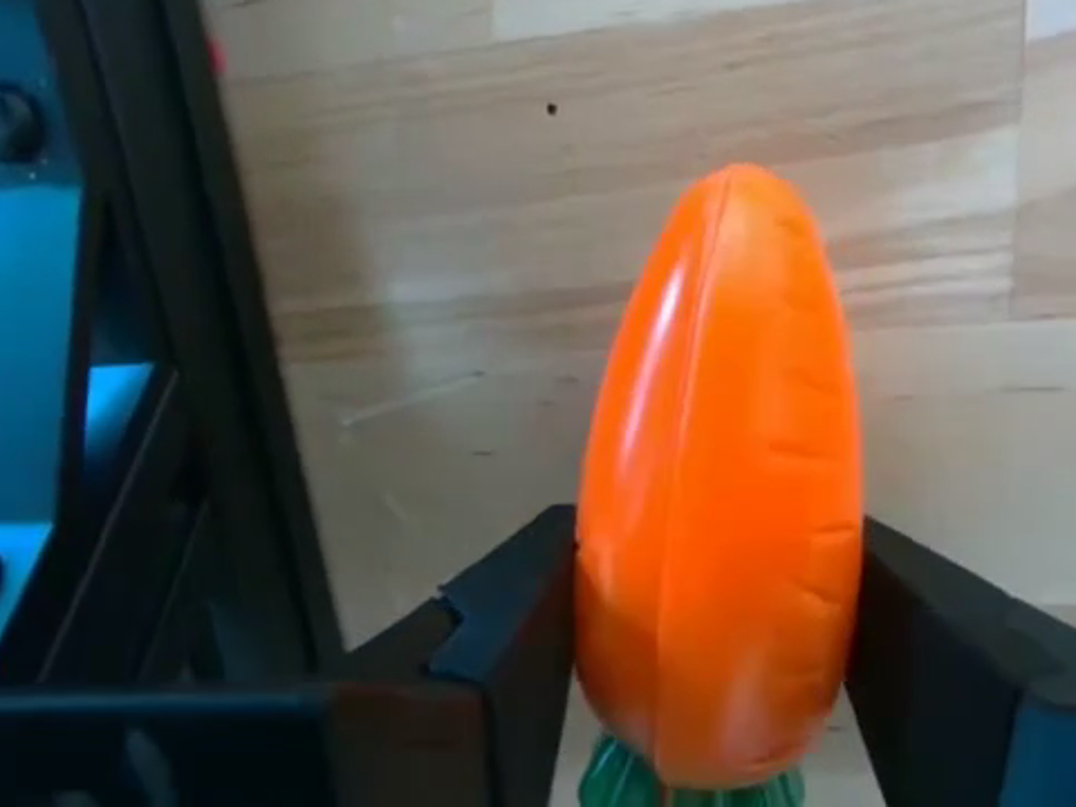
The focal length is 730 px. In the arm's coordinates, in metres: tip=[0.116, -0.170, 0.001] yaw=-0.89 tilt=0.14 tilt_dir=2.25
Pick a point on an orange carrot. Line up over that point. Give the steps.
Orange carrot: at (720, 469)
Spot straight below the gripper: (699, 535)
Gap right in the picture ≈ 0.003 m
Gap up in the picture ≈ 0.023 m
Picture right, in the arm's axes = (cos(yaw), sin(yaw)) = (cos(-0.89), sin(-0.89)) = (0.629, -0.777)
Picture up, in the arm's axes = (-sin(yaw), cos(yaw)) = (0.777, 0.629)
Move = gap right * picture right + gap up * picture up = 0.003 * (0.629, -0.777) + 0.023 * (0.777, 0.629) = (0.020, 0.012) m
Target = tip + move = (0.116, -0.170) + (0.020, 0.012) = (0.136, -0.158) m
Length of the move = sqrt(0.020^2 + 0.012^2) = 0.023 m
Lined up to begin with (within 0.02 m)? 0.023 >= 0.02, so no
